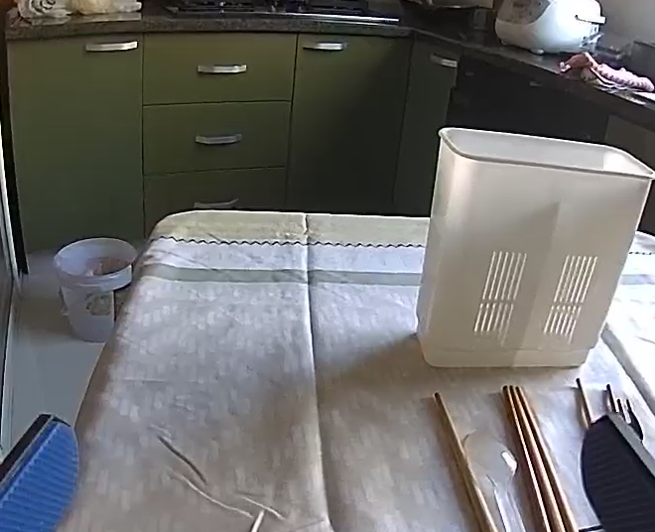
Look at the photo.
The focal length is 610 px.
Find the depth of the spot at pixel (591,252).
About 38.3 cm from the camera.
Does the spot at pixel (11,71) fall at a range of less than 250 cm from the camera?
Yep
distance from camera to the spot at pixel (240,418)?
About 36.5 cm.
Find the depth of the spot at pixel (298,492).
31.5 cm.
